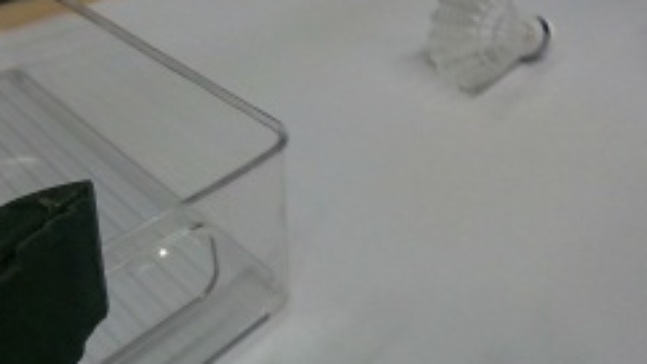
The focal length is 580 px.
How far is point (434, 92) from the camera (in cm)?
34.4
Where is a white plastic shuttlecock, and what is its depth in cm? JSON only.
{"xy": [466, 52], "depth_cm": 35.3}
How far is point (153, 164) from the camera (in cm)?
26.8
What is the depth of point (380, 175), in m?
0.28
